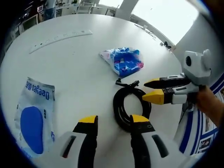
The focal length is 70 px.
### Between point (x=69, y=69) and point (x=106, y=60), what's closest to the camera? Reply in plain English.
In this photo, of point (x=69, y=69) and point (x=106, y=60), the one closer to the camera is point (x=69, y=69).

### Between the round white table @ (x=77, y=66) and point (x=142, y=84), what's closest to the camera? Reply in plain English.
In this photo, of the round white table @ (x=77, y=66) and point (x=142, y=84), the one closer to the camera is the round white table @ (x=77, y=66).

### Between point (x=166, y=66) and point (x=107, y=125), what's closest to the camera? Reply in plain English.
In this photo, of point (x=166, y=66) and point (x=107, y=125), the one closer to the camera is point (x=107, y=125).

